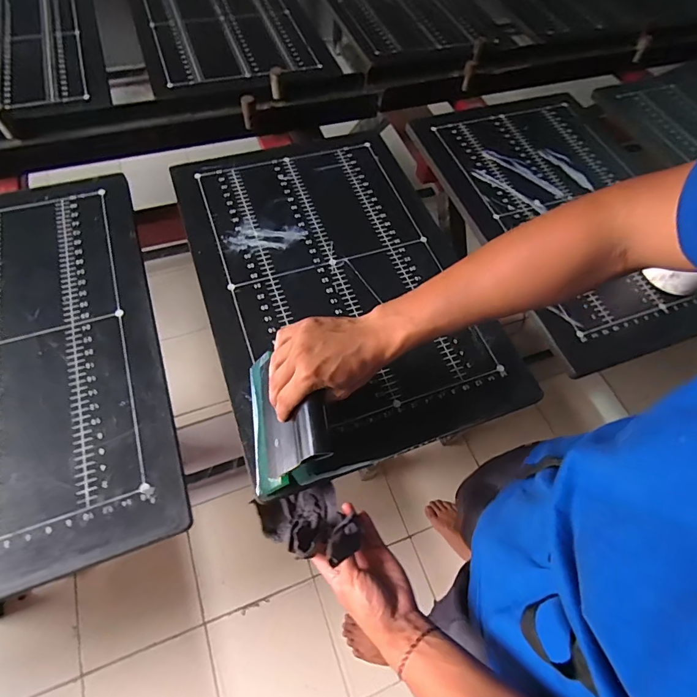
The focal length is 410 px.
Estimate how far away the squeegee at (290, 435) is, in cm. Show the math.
Opposite edges: (268, 351), (275, 495)
Physical span ~ 16.4 cm
Span in pixels = sqrt((275 - 268)**2 + (495 - 351)**2) = 144 px
Distance = focal length * physical span / span in pixels = 410 * 16.4 / 144 = 46.7 cm
